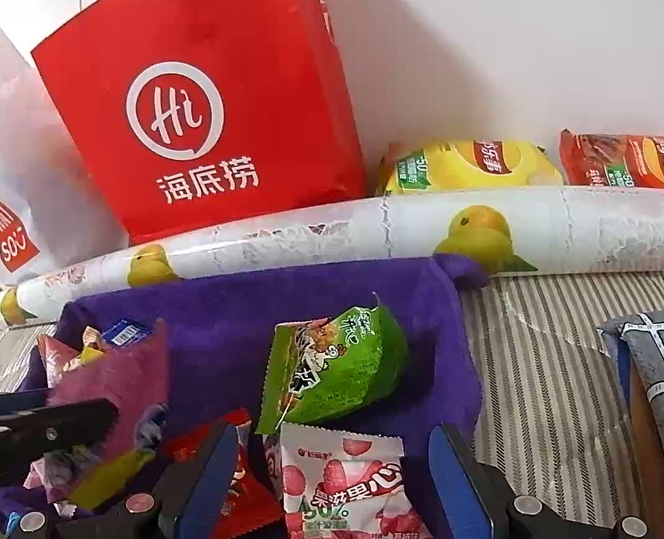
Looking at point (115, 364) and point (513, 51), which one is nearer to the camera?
point (115, 364)

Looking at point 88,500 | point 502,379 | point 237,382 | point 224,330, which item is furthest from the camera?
point 224,330

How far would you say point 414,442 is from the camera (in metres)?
0.173

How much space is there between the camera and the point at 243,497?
0.508ft

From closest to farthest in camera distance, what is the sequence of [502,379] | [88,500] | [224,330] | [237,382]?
[88,500] < [502,379] < [237,382] < [224,330]

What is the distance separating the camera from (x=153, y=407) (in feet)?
0.537

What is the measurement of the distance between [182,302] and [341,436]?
181 millimetres

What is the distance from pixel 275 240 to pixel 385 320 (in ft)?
0.389

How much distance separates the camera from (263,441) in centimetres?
18.4

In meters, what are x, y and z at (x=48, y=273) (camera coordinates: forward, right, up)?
(0.332, -0.301, 0.008)

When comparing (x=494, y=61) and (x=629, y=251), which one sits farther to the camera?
(x=494, y=61)

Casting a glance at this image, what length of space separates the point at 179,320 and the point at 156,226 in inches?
4.11

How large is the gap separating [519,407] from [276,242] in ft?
0.615

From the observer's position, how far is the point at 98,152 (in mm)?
284

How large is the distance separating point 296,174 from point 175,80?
0.117 metres

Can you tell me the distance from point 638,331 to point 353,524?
0.178 m

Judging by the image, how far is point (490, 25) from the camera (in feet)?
0.946

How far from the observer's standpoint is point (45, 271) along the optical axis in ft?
1.109

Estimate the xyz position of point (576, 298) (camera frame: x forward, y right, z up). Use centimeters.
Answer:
(23.7, 17.5, -1.5)

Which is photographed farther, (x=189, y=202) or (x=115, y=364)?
(x=189, y=202)

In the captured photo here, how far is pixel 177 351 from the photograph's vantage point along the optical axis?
0.274 metres

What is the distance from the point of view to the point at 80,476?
5.17 inches

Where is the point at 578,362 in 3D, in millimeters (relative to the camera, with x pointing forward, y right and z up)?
(200, 153, -52)
